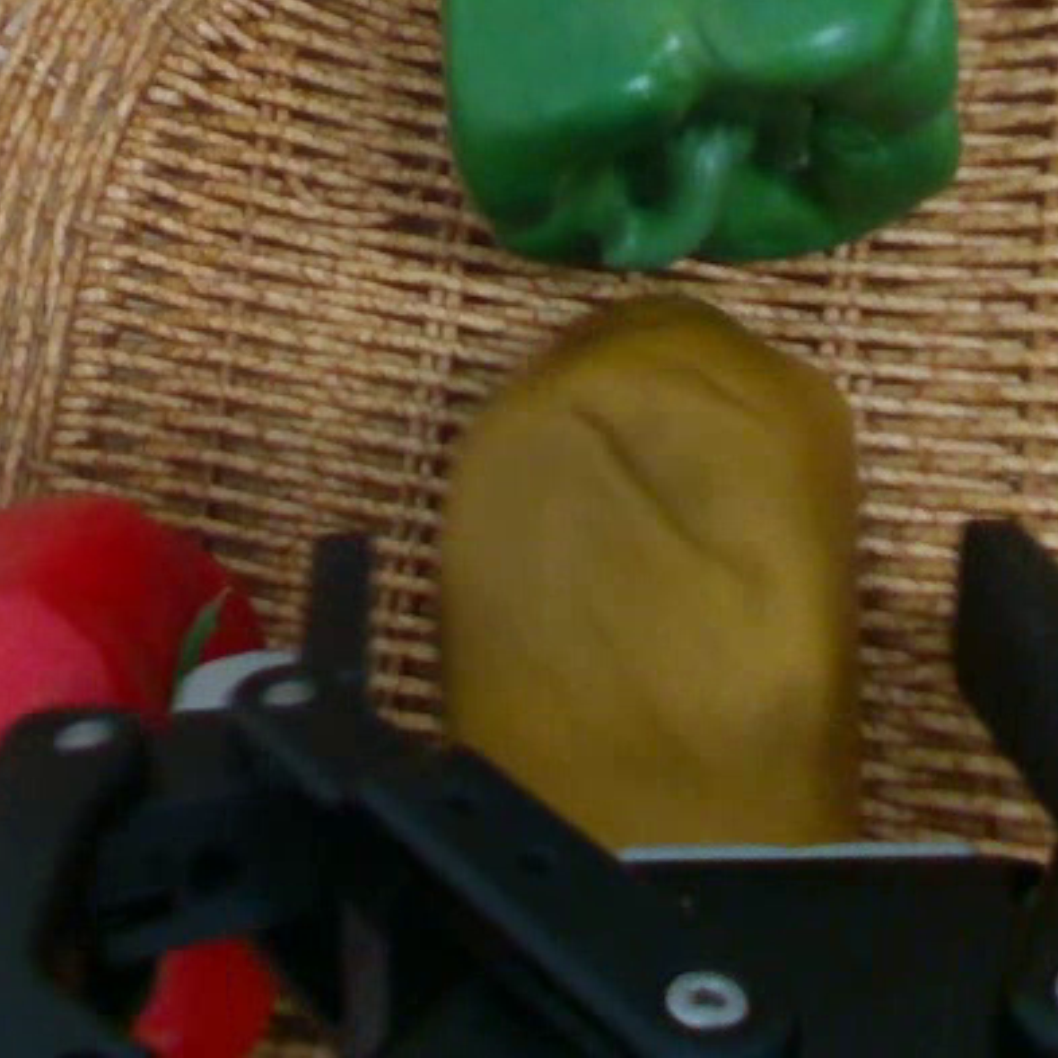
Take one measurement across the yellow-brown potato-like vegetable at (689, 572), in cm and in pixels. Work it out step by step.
Physical span: about 5.2 cm
Edge pixels: (440, 572), (854, 572)
Span in pixels = 854 - 440 = 414 px
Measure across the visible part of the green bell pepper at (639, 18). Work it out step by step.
Physical span: about 6.0 cm
Edge pixels: (442, 18), (954, 18)
Span in pixels = 954 - 442 = 512 px
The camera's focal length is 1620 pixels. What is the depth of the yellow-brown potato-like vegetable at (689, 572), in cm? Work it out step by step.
Distance = focal length * physical span / span in pixels = 1620 * 5.2 / 414 = 20.3 cm
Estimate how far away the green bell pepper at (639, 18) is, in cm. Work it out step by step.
Distance = focal length * physical span / span in pixels = 1620 * 6.0 / 512 = 19.0 cm
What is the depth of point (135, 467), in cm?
26.1
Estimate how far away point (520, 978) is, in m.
0.104
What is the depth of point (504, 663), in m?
0.202
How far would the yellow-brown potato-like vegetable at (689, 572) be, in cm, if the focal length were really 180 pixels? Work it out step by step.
Distance = focal length * physical span / span in pixels = 180 * 5.2 / 414 = 2.3 cm
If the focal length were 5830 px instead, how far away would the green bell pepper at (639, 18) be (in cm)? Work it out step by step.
Distance = focal length * physical span / span in pixels = 5830 * 6.0 / 512 = 68.3 cm
